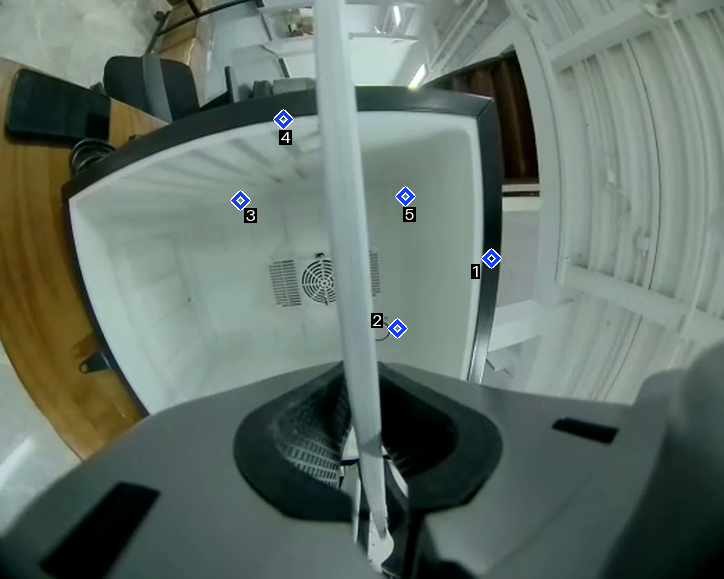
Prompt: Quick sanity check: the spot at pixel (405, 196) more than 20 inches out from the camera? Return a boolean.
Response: false

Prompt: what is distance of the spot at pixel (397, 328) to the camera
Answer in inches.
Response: About 16.3 inches.

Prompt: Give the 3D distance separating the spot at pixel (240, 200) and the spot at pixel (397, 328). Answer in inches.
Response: roughly 14.7 inches

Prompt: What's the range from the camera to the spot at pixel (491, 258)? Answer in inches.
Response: 6.5 inches or so.

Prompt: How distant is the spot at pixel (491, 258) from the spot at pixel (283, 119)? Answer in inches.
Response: It comes to 7.8 inches.

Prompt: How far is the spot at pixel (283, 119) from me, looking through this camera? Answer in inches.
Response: The depth is 4.3 inches.

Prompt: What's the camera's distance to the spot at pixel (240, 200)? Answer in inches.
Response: Somewhere near 11.9 inches.

